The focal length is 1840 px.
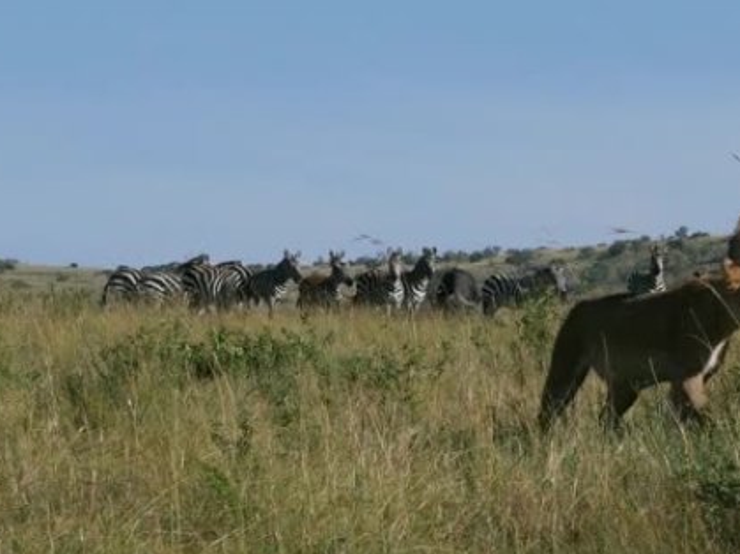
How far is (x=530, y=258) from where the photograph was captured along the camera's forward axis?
6670 cm

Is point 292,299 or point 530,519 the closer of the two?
point 530,519

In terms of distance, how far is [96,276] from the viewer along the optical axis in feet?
212

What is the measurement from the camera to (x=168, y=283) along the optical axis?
33.8 metres

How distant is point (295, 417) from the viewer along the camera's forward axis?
8478 mm

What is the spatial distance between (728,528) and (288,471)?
1.79 metres

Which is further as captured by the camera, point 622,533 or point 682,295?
point 682,295

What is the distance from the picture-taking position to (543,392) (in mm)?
10356

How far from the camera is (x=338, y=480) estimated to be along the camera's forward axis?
716 cm

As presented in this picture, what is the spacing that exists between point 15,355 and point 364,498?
649 centimetres

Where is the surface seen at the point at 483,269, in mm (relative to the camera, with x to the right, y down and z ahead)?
(3660, -257, 59466)

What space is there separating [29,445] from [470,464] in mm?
1979

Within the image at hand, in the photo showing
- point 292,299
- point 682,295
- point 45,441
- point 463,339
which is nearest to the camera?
point 45,441

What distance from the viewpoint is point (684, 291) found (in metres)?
10.1

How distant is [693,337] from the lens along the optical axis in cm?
976

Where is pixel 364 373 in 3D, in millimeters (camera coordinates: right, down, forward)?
(-30, 546, 10425)

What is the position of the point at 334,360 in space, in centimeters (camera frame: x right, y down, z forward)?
(-22, 51, 1124)

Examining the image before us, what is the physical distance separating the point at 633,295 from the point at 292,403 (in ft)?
8.40

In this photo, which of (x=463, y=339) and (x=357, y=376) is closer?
(x=357, y=376)

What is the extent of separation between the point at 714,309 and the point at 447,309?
19.8 meters

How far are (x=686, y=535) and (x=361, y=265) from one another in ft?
198

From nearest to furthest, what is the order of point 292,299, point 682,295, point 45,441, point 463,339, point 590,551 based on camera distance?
point 590,551 < point 45,441 < point 682,295 < point 463,339 < point 292,299

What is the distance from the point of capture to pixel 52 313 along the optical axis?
1708 centimetres
